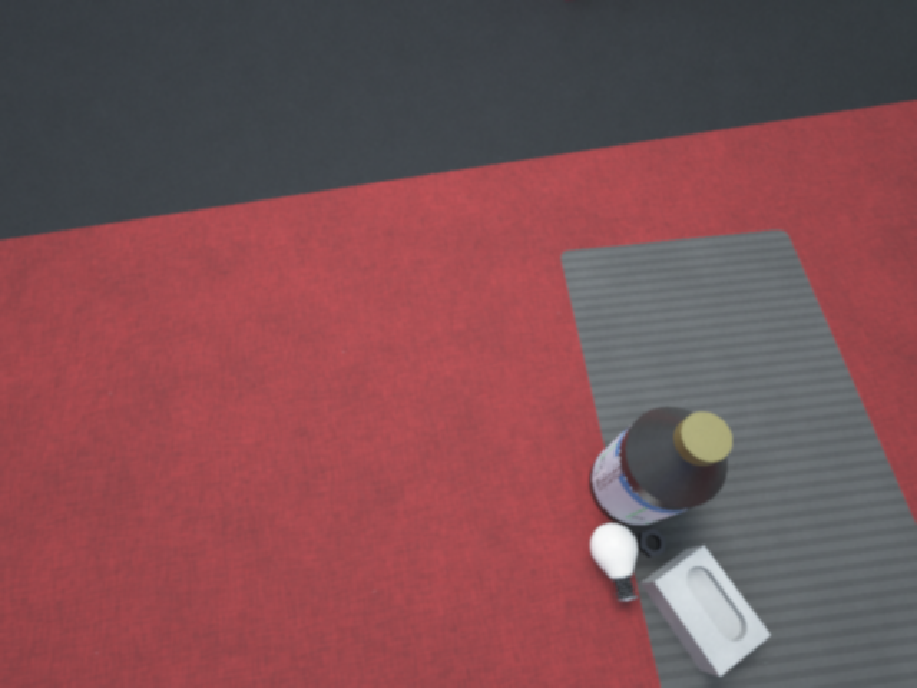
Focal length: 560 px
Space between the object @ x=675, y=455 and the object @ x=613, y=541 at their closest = 0.4 centimetres
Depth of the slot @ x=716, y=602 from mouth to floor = 1.0 centimetres
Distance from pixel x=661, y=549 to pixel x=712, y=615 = 5.6 centimetres
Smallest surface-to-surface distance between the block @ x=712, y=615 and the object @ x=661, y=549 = 0.9 centimetres
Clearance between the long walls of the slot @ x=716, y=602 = 2.2 centimetres
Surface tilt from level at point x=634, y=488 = 89 degrees
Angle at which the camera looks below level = 66 degrees
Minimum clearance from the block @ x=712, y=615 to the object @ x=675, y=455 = 3.1 centimetres
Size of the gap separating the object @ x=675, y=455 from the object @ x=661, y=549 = 0.5 centimetres
